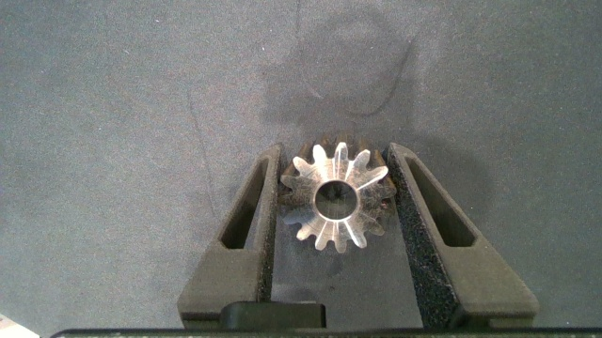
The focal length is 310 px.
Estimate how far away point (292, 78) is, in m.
0.121
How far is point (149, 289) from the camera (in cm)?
16.2
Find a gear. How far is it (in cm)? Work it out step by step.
Pixel: (333, 201)
Edge pixels: (333, 241), (341, 142)
Apparent size = √((341 - 333)² + (241 - 142)²) = 99 px
Real size ≈ 3.6 cm
Depth = focal length · real size / apparent size = 310 · 3.6 / 99 = 11.3 cm
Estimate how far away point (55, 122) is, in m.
0.140
